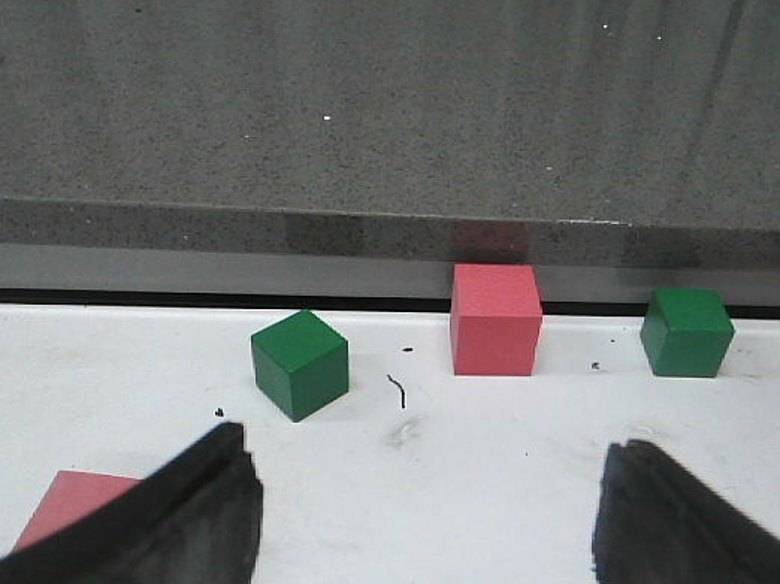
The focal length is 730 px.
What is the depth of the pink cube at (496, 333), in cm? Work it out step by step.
Actual size ≈ 8.1 cm
Opposite edges: (496, 265), (496, 374)
Apparent size = 374 - 265 = 109 px
Depth = focal length * actual size / apparent size = 730 * 8.1 / 109 = 54.2 cm
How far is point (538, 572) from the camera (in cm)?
42.8
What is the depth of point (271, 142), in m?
0.607
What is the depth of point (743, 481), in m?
0.488
